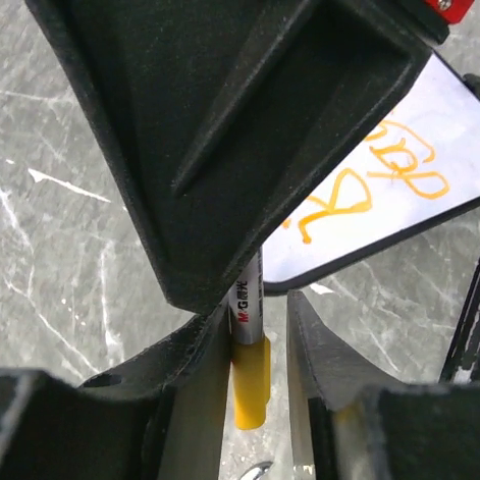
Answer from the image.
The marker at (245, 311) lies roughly 22 millimeters from the fingertips.
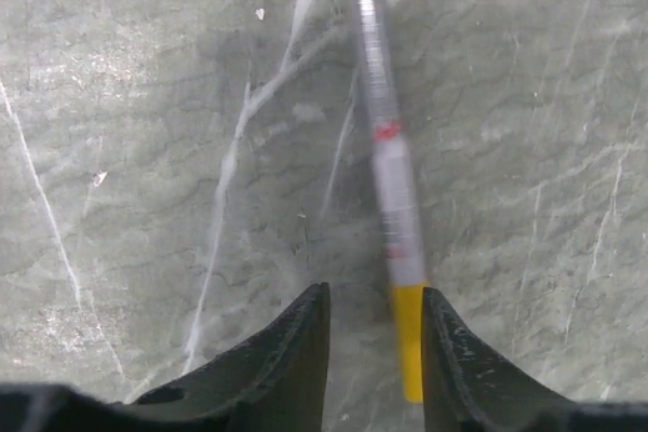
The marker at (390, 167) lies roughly 41 millimeters from the fingertips.
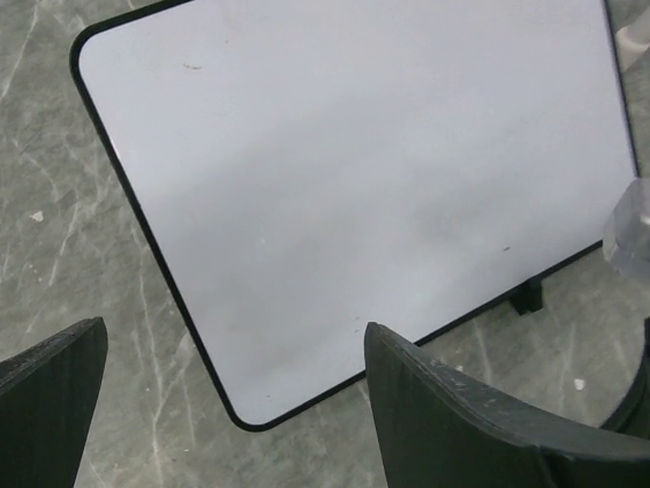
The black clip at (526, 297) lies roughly 368 millimeters from the fingertips.
